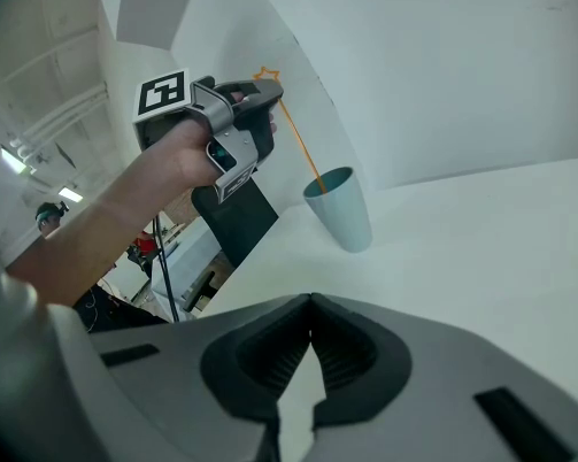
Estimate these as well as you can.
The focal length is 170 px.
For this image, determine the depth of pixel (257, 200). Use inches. About 30.0 inches.
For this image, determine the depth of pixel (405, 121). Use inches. About 10.7 inches.
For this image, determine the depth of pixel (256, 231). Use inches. About 33.0 inches.
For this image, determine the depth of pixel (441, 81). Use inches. About 6.9 inches.
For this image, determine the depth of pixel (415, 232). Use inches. About 8.7 inches.
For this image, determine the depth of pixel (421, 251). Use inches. About 7.7 inches.
